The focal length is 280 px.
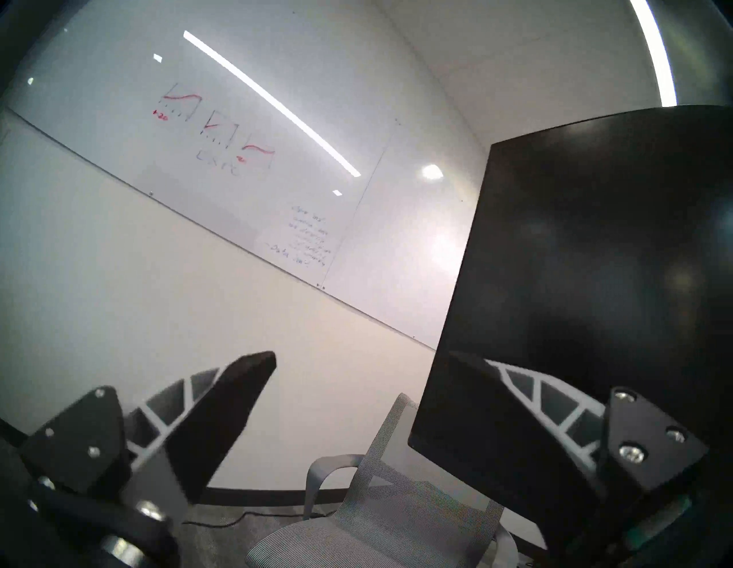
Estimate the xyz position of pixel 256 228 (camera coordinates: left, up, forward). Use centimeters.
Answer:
(50.5, 26.4, 126.5)

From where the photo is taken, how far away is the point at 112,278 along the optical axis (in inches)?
36.35

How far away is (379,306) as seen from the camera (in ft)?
5.875

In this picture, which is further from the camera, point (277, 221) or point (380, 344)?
point (380, 344)

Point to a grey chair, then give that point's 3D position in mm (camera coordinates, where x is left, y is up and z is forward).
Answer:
(376, 516), at (-37, -781, 844)

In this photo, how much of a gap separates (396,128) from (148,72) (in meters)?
1.415

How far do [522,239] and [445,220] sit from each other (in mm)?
1968

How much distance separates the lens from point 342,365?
165.0cm

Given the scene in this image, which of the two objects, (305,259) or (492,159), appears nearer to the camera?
(492,159)

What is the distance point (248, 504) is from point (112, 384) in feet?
3.176

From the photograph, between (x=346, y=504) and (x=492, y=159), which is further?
(x=346, y=504)

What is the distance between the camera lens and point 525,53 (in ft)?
5.038

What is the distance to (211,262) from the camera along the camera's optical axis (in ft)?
3.795

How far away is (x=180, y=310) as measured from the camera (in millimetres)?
1095

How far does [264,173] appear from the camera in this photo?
1.259m

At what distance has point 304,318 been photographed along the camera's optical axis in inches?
57.60

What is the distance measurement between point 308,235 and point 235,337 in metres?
0.615

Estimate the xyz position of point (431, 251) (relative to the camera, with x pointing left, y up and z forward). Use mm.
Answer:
(-499, 254, 2066)
